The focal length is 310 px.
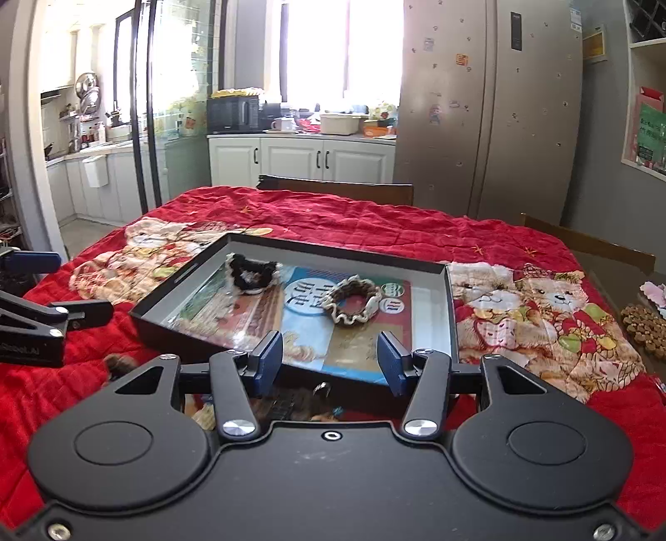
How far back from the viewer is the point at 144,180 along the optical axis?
172.5 cm

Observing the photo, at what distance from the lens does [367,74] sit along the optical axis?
194.4 cm

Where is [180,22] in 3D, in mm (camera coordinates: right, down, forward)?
(-1106, -1754, 1551)

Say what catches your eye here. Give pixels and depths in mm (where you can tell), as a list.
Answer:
- shallow black box (316, 246): 423 mm
- fridge (491, 108): 1146 mm
- black scrunchie (252, 273): 390 mm
- brown beaded mat (645, 327)
- book (316, 329): 322 mm
- brown-and-cream scrunchie (354, 302): 363 mm

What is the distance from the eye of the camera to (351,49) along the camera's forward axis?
1.892m

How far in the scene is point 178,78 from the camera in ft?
5.695

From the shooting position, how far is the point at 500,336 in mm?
307

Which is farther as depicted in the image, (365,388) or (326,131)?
(326,131)

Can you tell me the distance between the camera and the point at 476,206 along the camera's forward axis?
1.366 metres

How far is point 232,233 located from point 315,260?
135 millimetres

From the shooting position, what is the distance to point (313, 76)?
2.076m

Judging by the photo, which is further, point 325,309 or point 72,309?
point 325,309

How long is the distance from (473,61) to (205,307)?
1.432 m

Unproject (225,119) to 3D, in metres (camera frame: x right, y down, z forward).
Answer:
(-0.757, -1.017, 1.956)

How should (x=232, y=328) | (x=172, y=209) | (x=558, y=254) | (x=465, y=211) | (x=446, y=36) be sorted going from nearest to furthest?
(x=232, y=328) → (x=558, y=254) → (x=172, y=209) → (x=446, y=36) → (x=465, y=211)

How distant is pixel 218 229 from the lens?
555 millimetres

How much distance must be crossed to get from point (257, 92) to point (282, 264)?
1.886m

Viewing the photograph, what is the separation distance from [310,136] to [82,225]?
275.0 cm
